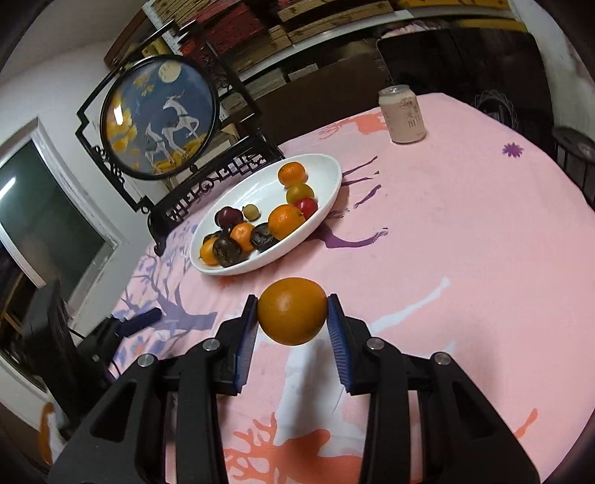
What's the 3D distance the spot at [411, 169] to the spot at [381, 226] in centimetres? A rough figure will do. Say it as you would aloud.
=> Eleven centimetres
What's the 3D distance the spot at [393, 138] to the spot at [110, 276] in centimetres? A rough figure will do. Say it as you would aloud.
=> One hundred forty-eight centimetres
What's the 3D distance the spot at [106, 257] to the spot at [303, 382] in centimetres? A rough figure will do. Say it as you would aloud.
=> One hundred forty-nine centimetres
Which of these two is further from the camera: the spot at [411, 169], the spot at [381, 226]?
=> The spot at [411, 169]
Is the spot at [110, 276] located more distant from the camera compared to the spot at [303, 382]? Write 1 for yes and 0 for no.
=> 1
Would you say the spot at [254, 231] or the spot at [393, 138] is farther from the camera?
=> The spot at [393, 138]
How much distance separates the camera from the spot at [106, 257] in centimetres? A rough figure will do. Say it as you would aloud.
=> One hundred six centimetres
